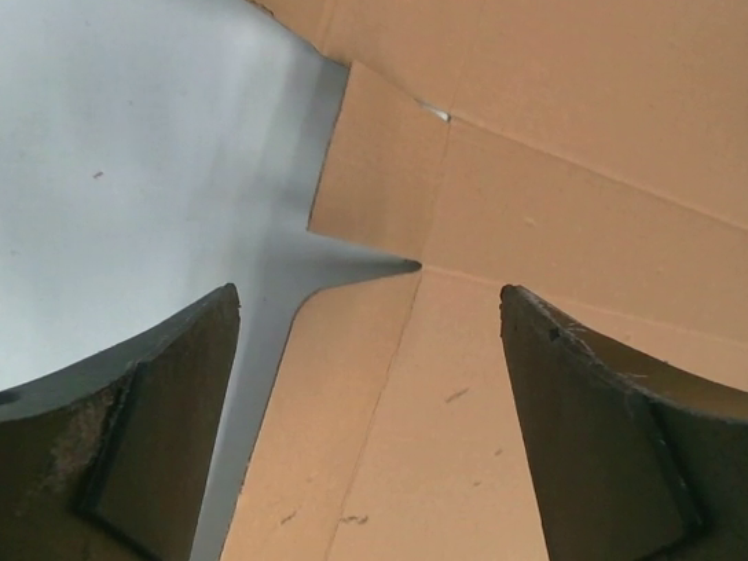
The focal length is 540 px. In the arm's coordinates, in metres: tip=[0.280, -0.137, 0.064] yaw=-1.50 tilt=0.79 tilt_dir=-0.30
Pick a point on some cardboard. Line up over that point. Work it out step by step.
Cardboard: pixel (613, 167)
Where the gripper would land: (316, 253)
Offset right in the image ~ 0.134 m
Offset up in the image ~ 0.031 m
Image right, in the arm's axes = (cos(yaw), sin(yaw)) = (cos(-1.50), sin(-1.50)) = (0.071, -0.997)
Image up, in the arm's axes = (-sin(yaw), cos(yaw)) = (0.997, 0.071)
Move = offset right * image right + offset up * image up = 0.134 * (0.071, -0.997) + 0.031 * (0.997, 0.071) = (0.040, -0.131) m
Target = tip + move = (0.280, -0.137) + (0.040, -0.131) = (0.320, -0.268) m
Distance to move = sqrt(0.040**2 + (-0.131)**2) = 0.137 m
Lined up before the move (within 0.02 m)? 0.137 >= 0.02, so no
